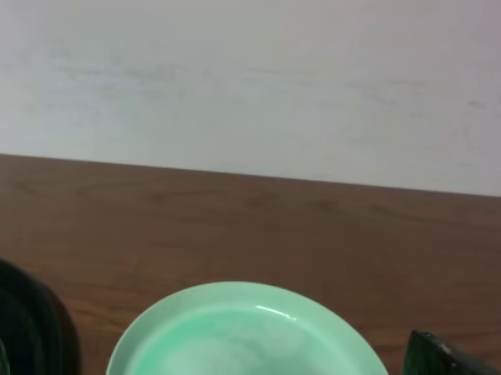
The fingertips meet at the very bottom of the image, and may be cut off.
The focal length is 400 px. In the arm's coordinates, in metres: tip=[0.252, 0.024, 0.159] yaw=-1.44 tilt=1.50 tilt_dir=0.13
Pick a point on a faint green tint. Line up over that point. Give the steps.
Faint green tint: pixel (251, 371)
Going straight down, the gripper lands: below the image
Gap right in the image ≈ 0.039 m
Gap up in the image ≈ 0.140 m
Image right, in the arm's axes = (cos(yaw), sin(yaw)) = (cos(-1.44), sin(-1.44)) = (0.130, -0.991)
Image up, in the arm's axes = (-sin(yaw), cos(yaw)) = (0.991, 0.130)
Move = gap right · image right + gap up · image up = 0.039 · (0.130, -0.991) + 0.140 · (0.991, 0.130) = (0.144, -0.020) m
New position = tip + move = (0.252, 0.024) + (0.144, -0.020) = (0.396, 0.004) m
Length of the move = √(0.144² + (-0.020)²) = 0.145 m
Lined up before the move (within 0.02 m)? 0.145 ≥ 0.02, so no
